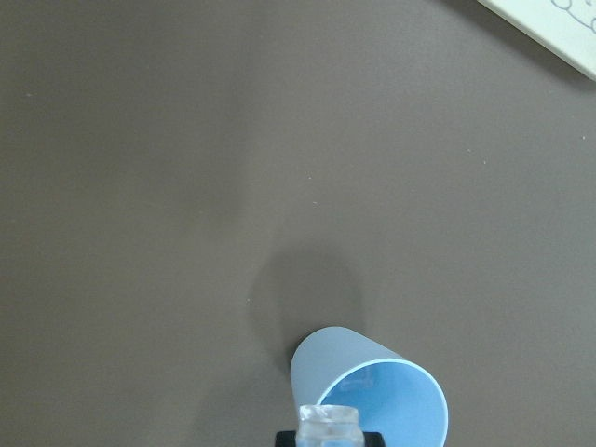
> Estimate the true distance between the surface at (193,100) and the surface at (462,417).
Around 298 mm
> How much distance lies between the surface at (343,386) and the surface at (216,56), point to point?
Around 226 mm
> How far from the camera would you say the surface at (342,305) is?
Around 296 mm
